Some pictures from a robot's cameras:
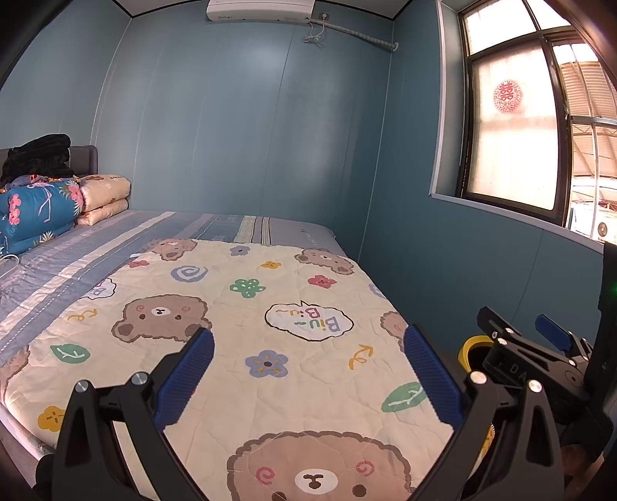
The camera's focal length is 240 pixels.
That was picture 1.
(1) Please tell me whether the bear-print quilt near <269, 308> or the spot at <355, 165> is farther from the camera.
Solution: The spot at <355, 165> is the farther one.
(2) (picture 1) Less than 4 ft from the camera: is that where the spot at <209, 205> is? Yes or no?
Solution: No
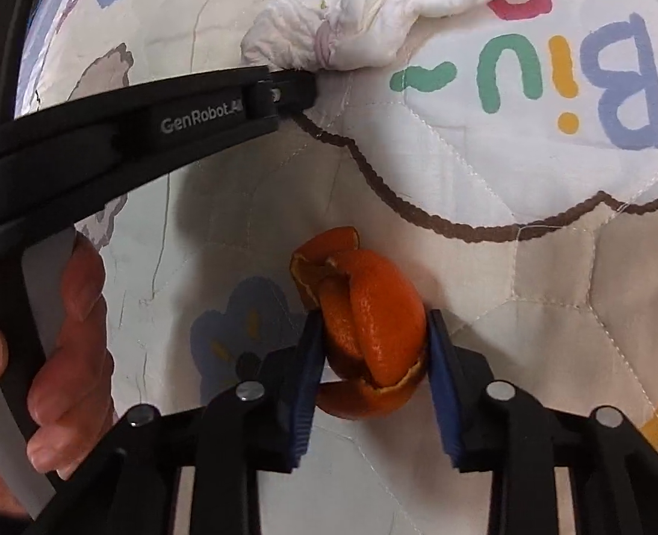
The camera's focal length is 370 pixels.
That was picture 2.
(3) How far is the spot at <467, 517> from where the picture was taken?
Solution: The camera is 0.4 ft from the spot at <467, 517>.
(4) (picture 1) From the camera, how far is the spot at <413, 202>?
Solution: The depth is 4.0 ft.
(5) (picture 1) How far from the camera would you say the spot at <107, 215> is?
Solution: The camera is 4.1 ft from the spot at <107, 215>.
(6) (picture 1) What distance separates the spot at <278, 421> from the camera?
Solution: I'd estimate 0.9 ft.
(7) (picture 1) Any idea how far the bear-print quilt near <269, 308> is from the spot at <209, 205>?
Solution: Close to 5.0 ft.
